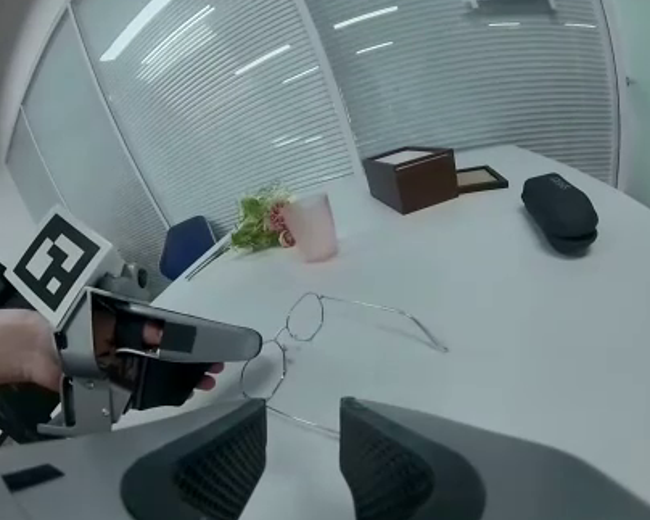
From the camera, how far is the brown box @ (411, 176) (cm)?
42.8 cm.
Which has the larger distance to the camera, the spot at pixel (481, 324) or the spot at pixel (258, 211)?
The spot at pixel (258, 211).
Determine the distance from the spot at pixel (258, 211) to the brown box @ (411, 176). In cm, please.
31.8 cm.
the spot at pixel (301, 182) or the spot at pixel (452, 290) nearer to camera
The spot at pixel (452, 290).
